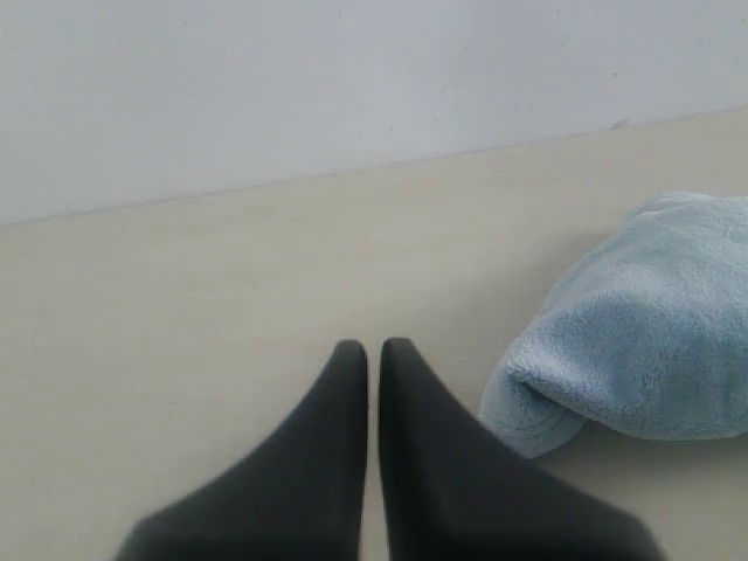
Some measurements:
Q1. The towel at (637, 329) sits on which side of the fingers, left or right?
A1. right

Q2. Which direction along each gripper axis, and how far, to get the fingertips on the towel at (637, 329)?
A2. 12.4cm to the right, then 5.7cm down, then 14.3cm forward

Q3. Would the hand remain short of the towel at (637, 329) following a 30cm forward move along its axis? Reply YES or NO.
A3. NO

